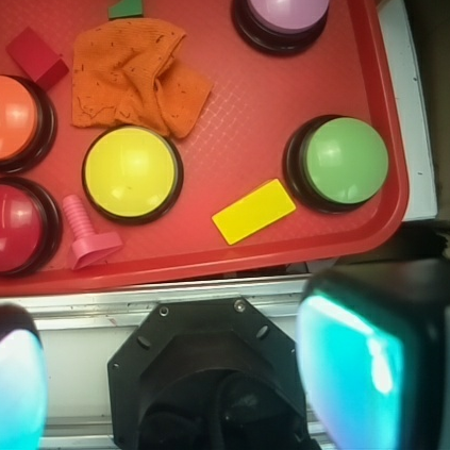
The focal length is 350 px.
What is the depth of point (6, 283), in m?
0.296
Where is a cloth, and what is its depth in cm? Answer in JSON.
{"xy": [130, 80], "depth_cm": 29.2}
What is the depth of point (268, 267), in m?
0.316
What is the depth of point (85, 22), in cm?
32.2
